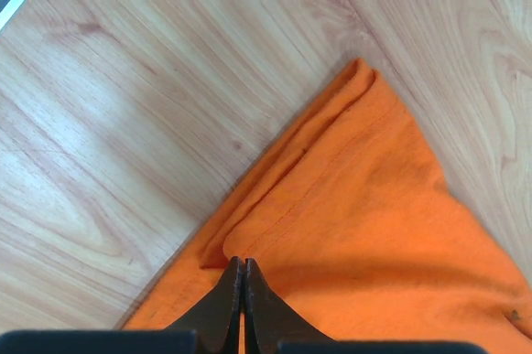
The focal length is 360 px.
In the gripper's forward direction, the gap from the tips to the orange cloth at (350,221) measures 1.2 in.
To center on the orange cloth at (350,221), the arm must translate right.
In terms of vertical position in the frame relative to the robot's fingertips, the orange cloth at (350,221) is further up.
